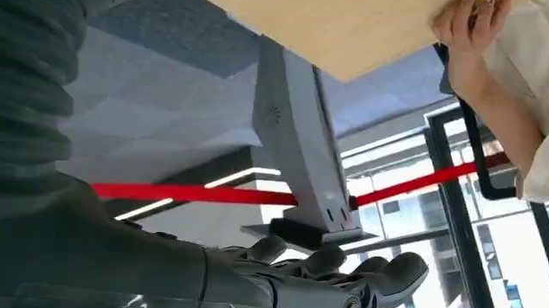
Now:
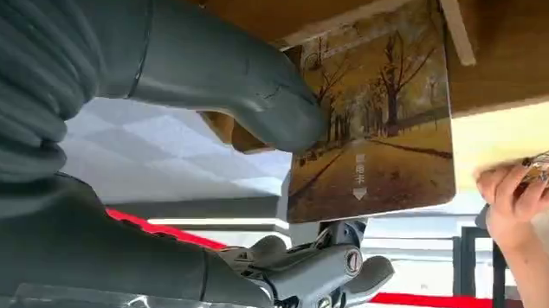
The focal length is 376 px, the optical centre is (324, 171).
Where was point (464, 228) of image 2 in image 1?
[431, 118]
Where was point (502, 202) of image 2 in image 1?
[460, 38]
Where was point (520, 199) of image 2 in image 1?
[474, 29]
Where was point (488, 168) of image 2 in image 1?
[439, 11]
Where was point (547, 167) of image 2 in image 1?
out of view
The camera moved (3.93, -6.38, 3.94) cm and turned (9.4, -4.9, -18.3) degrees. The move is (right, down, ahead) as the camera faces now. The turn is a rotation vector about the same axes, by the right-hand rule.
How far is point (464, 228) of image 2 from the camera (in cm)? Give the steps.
Same point in image 1: (431, 118)
Lens distortion: small
Corrected for the turn = (431, 118) rotated by (-9.4, 4.9, 18.3) degrees = (468, 221)
Parallax in y = 221 - 228 = -7 px, too small to triangulate
Estimated depth ≈ 327.2 cm
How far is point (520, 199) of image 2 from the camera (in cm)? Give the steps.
Same point in image 1: (474, 29)
Lens distortion: small
Corrected for the turn = (474, 29) rotated by (-9.4, 4.9, 18.3) degrees = (534, 149)
Parallax in y = 149 - 199 = -50 px
Pixels from centre = 149 - 171 = -22 px
Depth = (focal length × move down - pixels from centre × move ahead) / parallax = (376 × (-6.38) - (-22) × 3.94) / (-50) = (-2398.88 - (-86.68)) / (-50) = -2312.2 / (-50) = 46.2 cm
